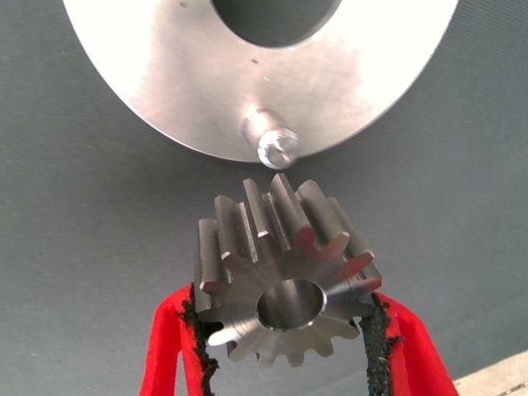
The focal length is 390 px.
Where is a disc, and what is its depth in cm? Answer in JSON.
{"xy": [149, 27], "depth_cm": 12.3}
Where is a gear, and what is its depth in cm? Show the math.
Pixel: (285, 272)
Edge pixels: (197, 267), (378, 273)
Apparent size = √((378 − 197)² + (273 − 267)²) = 181 px
True size ≈ 4.1 cm
Depth = focal length × true size / apparent size = 390 × 4.1 / 181 = 8.8 cm
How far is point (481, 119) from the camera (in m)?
0.180
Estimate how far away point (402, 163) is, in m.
0.182
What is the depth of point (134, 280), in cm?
18.1
